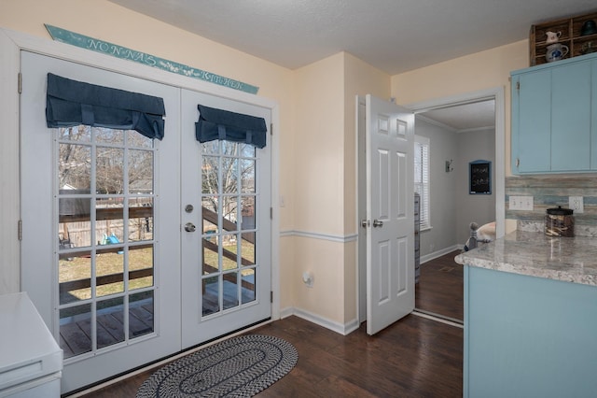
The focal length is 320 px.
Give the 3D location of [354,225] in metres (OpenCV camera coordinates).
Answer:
(0.52, 0.24, 2.96)

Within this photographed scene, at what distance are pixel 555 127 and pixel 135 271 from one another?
9.81 feet

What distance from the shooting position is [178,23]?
2311mm

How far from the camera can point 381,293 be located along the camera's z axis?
2861 mm

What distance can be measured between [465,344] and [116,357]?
2115mm

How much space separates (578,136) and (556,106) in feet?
0.78

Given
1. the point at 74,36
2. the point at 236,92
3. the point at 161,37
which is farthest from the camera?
the point at 236,92

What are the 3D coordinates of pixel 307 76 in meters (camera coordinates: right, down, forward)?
(0.08, -1.17, 3.10)

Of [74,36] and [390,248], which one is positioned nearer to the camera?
[74,36]

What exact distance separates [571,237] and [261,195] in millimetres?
2358

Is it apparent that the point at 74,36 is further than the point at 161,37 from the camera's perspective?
No

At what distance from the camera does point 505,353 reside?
5.04ft

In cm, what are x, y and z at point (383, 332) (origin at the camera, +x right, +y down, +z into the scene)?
(75, 117, 285)

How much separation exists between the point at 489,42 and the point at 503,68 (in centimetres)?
25

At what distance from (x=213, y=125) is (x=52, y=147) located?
1.04 m

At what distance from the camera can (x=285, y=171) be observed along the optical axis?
3154 mm

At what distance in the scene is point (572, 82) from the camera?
208 centimetres

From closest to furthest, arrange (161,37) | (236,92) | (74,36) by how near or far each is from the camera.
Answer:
(74,36)
(161,37)
(236,92)

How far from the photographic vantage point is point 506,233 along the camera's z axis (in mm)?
2613

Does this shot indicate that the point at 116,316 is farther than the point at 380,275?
No

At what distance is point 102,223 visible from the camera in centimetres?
207

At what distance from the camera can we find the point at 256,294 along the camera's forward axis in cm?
294

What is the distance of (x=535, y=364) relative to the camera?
4.77 feet
